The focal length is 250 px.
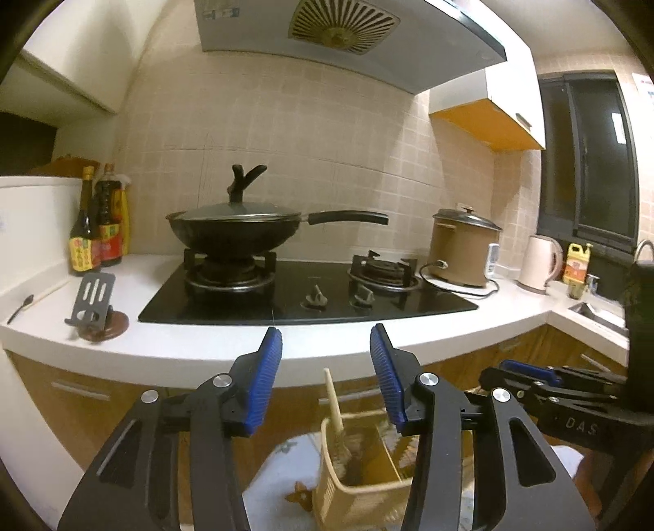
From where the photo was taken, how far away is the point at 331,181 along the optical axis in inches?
33.62

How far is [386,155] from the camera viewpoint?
35.11 inches

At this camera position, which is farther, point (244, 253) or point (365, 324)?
point (244, 253)

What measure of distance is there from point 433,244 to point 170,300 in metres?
0.82

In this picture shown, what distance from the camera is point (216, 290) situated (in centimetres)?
46.5

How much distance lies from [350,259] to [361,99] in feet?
2.09

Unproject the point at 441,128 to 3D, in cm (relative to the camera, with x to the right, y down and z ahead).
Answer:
(52.5, -65.4, 93.9)

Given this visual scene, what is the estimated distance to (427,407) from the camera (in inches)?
2.61

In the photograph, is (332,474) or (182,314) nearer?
(332,474)

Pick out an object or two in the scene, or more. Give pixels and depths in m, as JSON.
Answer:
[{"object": "wok", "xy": [233, 233], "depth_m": 0.429}]

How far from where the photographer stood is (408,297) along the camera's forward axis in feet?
1.88

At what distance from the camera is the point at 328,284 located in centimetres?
59.9

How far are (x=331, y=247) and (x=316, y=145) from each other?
376 millimetres

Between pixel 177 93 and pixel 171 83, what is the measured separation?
58mm

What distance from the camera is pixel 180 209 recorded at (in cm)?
70.6

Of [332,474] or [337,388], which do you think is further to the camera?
[337,388]

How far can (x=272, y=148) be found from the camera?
75.6 centimetres

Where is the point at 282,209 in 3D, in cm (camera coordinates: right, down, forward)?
(-9.3, -12.8, 50.6)
